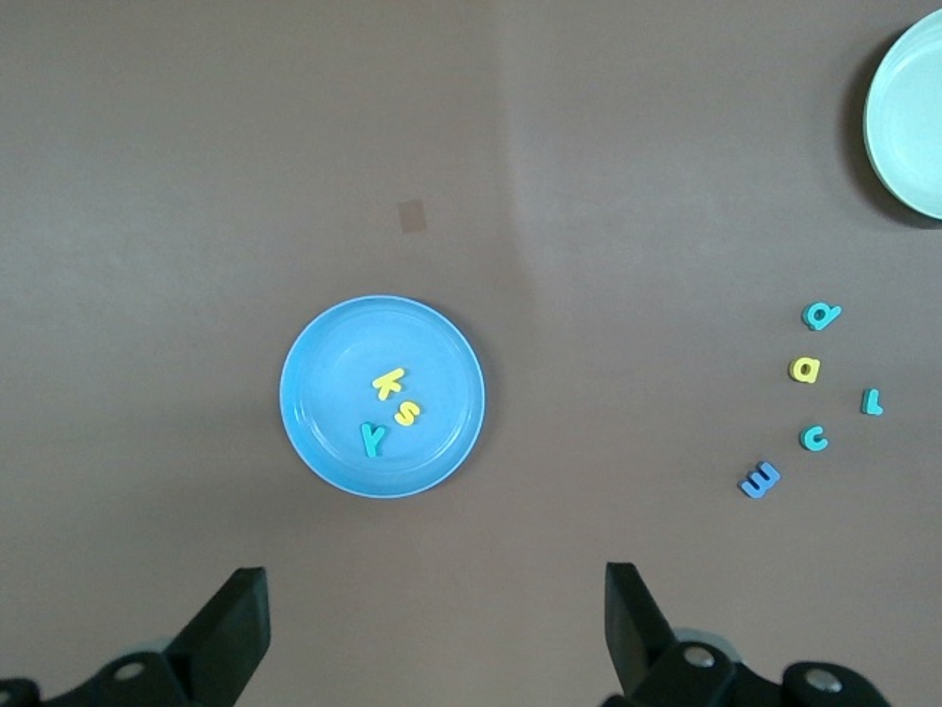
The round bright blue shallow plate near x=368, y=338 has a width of 19.7 centimetres.
